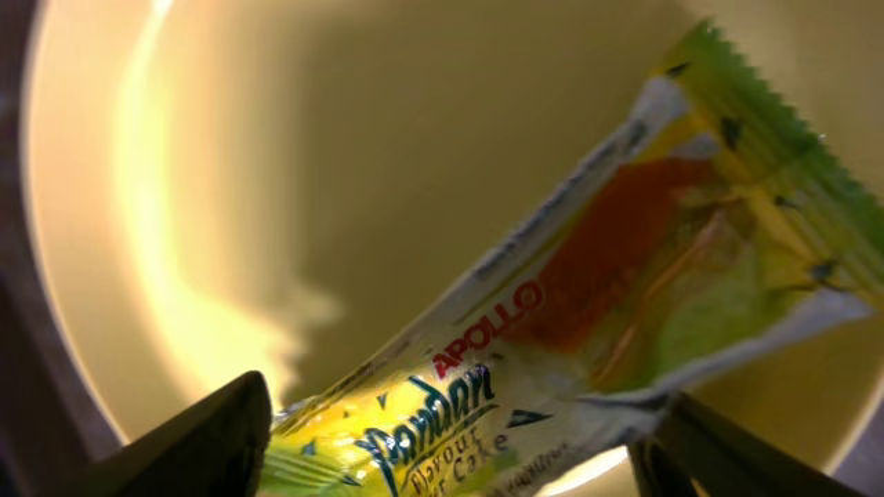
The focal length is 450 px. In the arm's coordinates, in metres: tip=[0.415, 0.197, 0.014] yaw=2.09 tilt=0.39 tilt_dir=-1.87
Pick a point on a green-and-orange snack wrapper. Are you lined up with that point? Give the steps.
Green-and-orange snack wrapper: at (580, 316)
Where the gripper would land: (457, 375)
Offset right in the picture ≈ 0.028 m
Offset up in the picture ≈ 0.019 m
Picture right, in the arm's axes = (cos(yaw), sin(yaw)) = (cos(2.09), sin(2.09)) = (-0.496, 0.868)
Picture up, in the arm's axes = (-sin(yaw), cos(yaw)) = (-0.868, -0.496)
Move = offset right · picture right + offset up · picture up = 0.028 · (-0.496, 0.868) + 0.019 · (-0.868, -0.496) = (-0.030, 0.015) m
Target = tip + move = (0.415, 0.197) + (-0.030, 0.015) = (0.385, 0.212) m
Length of the move = √((-0.030)² + 0.015²) = 0.034 m
Lined up (within 0.02 m)? 0.034 ≥ 0.02, so no
